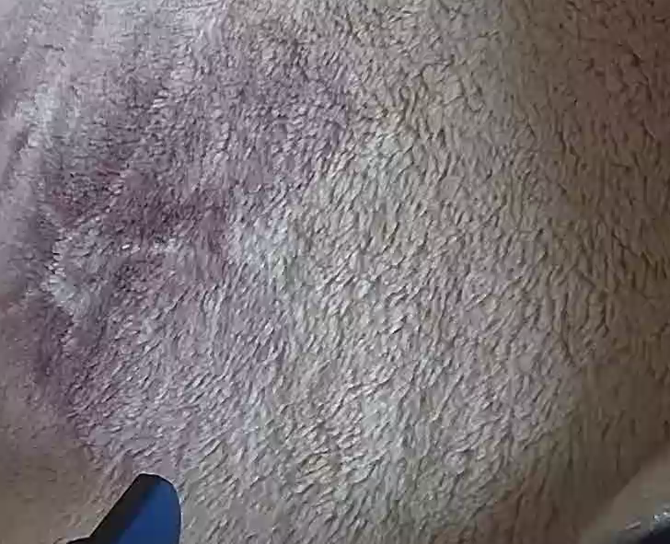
Q: Would you say pixel 363,441 is behind pixel 5,267, depth-wise, from the camera's view? Reply YES or NO.
A: NO
Q: Quick one: depth of pixel 192,427, in centimetres? Leave out the unit.
A: 12.9
Q: Pixel 341,366 to pixel 316,191, how far, in centimetres? Leave out the unit.
A: 4.1
